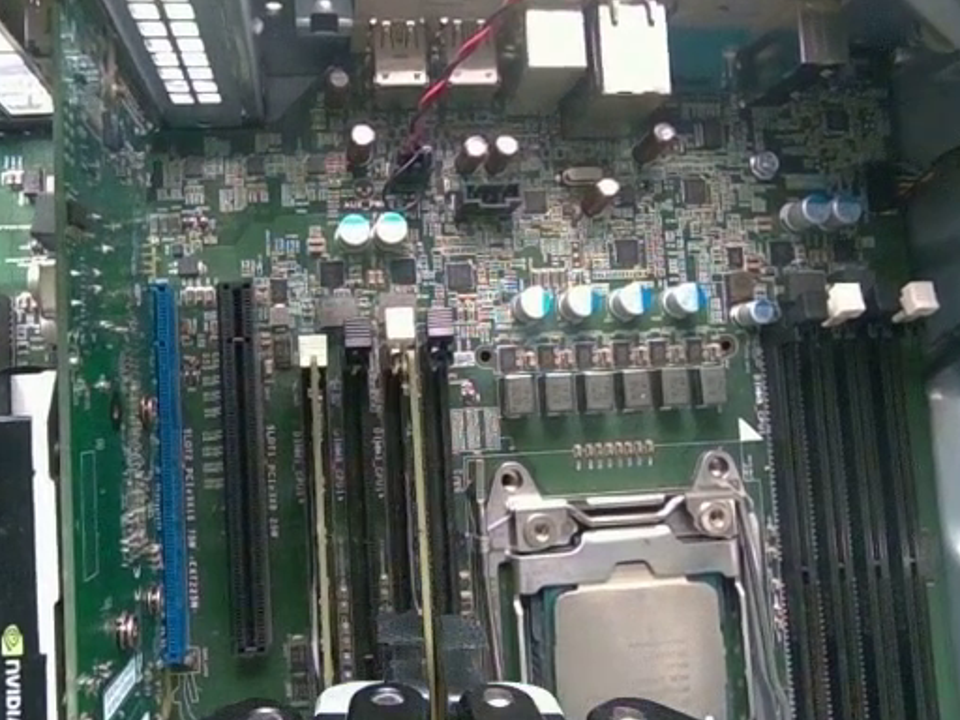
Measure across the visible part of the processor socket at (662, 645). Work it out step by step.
Physical size ≈ 4.4 cm
Edge pixels: (554, 645), (724, 645)
Size in the image = 724 − 554 = 170 px
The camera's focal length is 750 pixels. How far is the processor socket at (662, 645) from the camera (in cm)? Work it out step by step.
Depth = focal length × physical size / size in the image = 750 × 4.4 / 170 = 19.4 cm
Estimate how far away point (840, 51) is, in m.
0.18
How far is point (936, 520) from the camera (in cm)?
20.2
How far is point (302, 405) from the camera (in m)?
0.18
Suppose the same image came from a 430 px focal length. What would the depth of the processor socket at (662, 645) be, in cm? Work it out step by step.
Depth = focal length × physical size / size in the image = 430 × 4.4 / 170 = 11.1 cm
